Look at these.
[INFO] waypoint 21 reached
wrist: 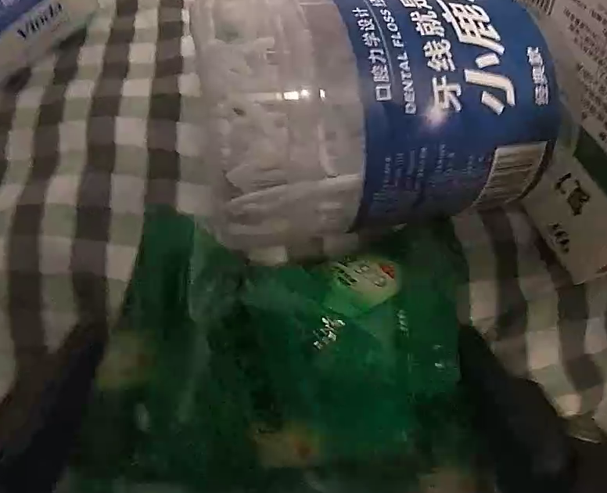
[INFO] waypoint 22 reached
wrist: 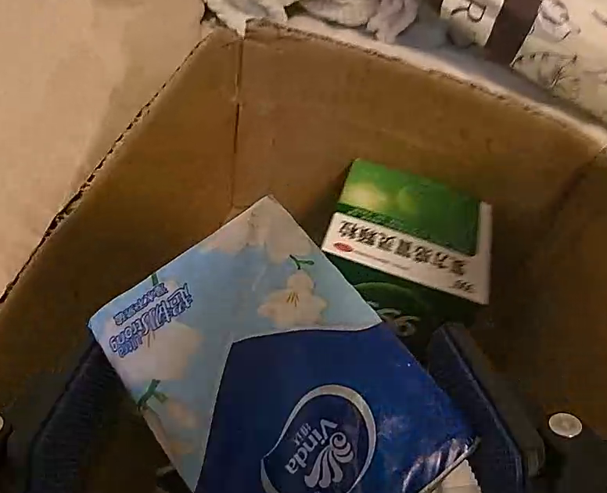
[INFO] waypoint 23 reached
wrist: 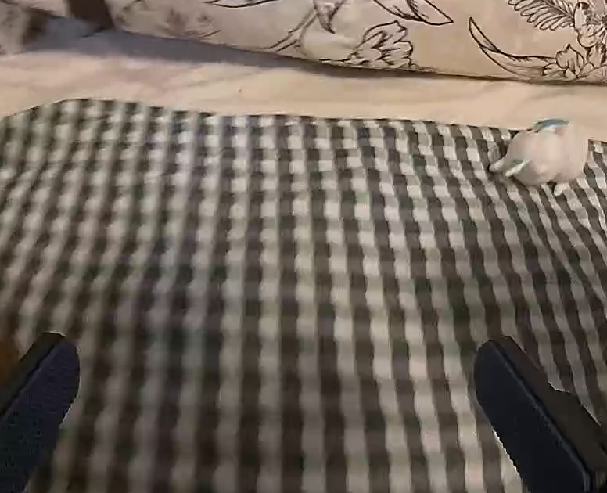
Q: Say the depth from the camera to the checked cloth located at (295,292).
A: 256 mm
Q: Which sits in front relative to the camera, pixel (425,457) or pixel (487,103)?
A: pixel (425,457)
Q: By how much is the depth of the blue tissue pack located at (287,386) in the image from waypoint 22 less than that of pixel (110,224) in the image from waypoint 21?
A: 32 mm
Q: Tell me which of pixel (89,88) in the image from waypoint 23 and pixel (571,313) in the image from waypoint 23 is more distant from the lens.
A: pixel (89,88) in the image from waypoint 23
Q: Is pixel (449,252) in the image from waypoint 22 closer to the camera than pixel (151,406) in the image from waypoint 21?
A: no
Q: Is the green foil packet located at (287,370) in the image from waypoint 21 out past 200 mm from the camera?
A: no
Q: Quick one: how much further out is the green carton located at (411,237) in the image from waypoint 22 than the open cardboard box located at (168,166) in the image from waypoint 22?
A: 41 mm
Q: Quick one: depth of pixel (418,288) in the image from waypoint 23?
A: 264 mm
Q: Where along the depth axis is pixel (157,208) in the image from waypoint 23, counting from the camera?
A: 282 mm
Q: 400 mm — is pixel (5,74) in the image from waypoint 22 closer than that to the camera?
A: yes
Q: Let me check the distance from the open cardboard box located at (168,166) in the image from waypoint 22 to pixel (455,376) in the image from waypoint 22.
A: 159 mm
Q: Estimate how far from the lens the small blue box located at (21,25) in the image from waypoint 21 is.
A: 133 mm
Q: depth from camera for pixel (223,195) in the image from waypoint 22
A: 305 mm
